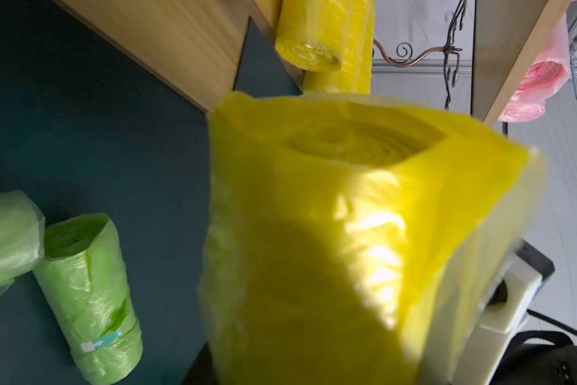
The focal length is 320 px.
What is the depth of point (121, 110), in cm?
30.9
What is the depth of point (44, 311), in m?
0.26
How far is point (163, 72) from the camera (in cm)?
34.6
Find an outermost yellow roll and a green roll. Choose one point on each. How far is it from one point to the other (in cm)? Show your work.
Outermost yellow roll: at (311, 38), depth ≈ 20.6 cm
Green roll: at (81, 276), depth ≈ 23.7 cm
Gap in the image plane ≈ 22.9 cm
Depth gap = 23.7 − 20.6 = 3.1 cm
Distance = √(gap in the image plane² + depth gap²) = √(22.9² + 3.1²) = 23.1 cm
